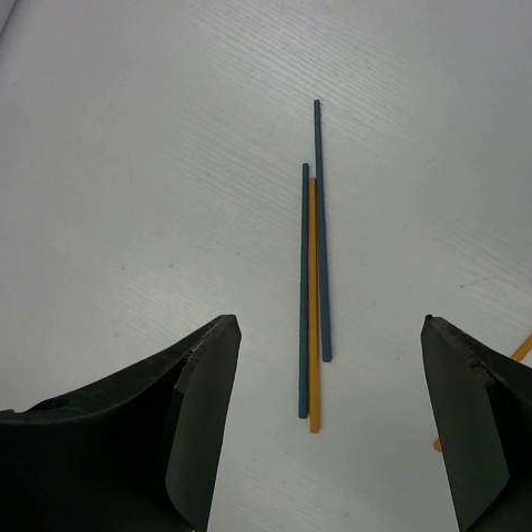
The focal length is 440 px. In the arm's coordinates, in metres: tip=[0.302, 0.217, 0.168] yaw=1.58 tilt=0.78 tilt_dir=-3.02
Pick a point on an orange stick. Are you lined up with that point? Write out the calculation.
Orange stick: pixel (315, 396)
Going straight down, the gripper lands at: (356, 275)
Error right in the picture ≈ -0.029 m
Error up in the picture ≈ -0.090 m
Picture right, in the arm's axes = (cos(yaw), sin(yaw)) = (cos(1.58), sin(1.58)) = (-0.009, 1.000)
Picture up, in the arm's axes = (-sin(yaw), cos(yaw)) = (-1.000, -0.009)
Move = error right · picture right + error up · picture up = -0.029 · (-0.009, 1.000) + (-0.090) · (-1.000, -0.009) = (0.090, -0.028) m
New position = tip + move = (0.302, 0.217) + (0.090, -0.028) = (0.392, 0.189) m
Distance to move = √(0.090² + (-0.028)²) = 0.094 m
Lined up (within 0.02 m)? 0.094 ≥ 0.02, so no
